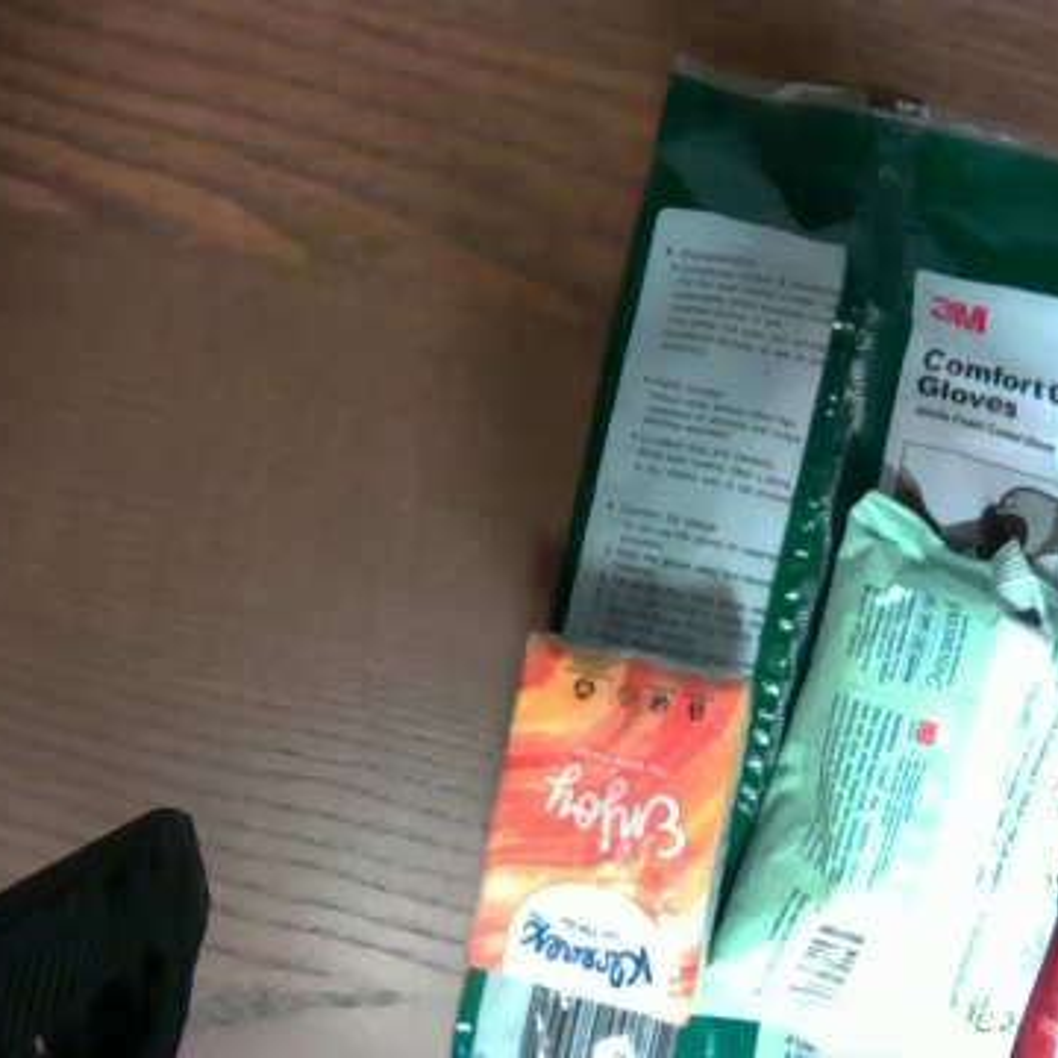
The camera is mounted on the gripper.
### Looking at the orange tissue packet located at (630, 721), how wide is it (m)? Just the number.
0.049

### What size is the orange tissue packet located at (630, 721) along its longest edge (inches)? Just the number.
2.9

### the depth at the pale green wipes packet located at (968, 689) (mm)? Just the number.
211

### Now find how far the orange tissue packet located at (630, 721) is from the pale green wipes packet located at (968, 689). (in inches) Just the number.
3.0

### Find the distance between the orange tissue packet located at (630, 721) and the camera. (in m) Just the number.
0.203

